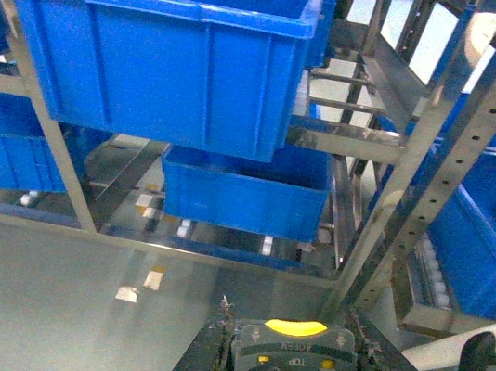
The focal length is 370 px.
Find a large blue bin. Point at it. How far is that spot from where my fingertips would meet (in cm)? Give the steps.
Where the fingertips would meet: pixel (284, 314), depth ≈ 10.1 cm
Large blue bin: pixel (195, 74), depth ≈ 42.1 cm
Forward = object depth - fingertip depth = 42.1 - 10.1 = 32.0 cm
Right of the fingertips ≈ -7.2 cm
Down from the fingertips ≈ -20.1 cm
Distance = √(forward² + right² + down²) = √(32.0² + (-7.2)² + (-20.1)²) = 38.5 cm
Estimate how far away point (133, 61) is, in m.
0.425
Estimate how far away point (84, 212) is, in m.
0.876
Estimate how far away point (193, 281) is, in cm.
117.1
